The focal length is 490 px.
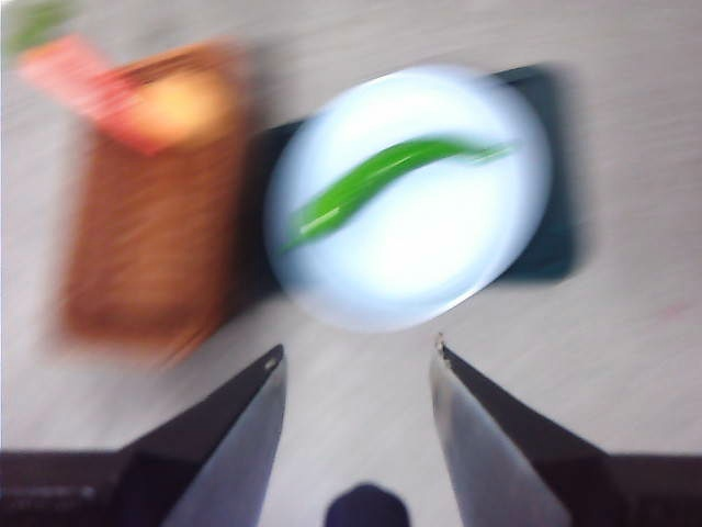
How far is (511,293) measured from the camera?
0.339 m

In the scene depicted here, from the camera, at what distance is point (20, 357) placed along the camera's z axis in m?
0.566

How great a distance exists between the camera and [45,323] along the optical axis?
0.558 metres

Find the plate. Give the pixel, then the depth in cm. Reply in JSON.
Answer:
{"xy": [484, 265], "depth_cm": 34.1}

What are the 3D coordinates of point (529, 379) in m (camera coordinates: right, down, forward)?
(0.110, 0.076, 0.323)

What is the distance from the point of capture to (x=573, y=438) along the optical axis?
85 millimetres

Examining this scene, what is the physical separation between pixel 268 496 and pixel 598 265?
0.971 ft

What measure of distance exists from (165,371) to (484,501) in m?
0.424

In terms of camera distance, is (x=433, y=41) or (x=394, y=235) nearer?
(x=394, y=235)

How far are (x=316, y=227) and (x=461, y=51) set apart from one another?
184mm

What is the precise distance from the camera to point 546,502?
0.071 m

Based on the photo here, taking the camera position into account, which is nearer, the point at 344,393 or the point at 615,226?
the point at 615,226

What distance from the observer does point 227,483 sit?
86mm

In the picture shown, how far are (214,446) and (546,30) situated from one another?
0.388 meters

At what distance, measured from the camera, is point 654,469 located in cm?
5.6

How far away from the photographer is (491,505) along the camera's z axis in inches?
3.59

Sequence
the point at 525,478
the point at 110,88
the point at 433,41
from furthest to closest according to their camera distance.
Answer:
the point at 110,88 > the point at 433,41 > the point at 525,478

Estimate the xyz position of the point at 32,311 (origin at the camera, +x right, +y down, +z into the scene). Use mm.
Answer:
(-378, 57, 574)
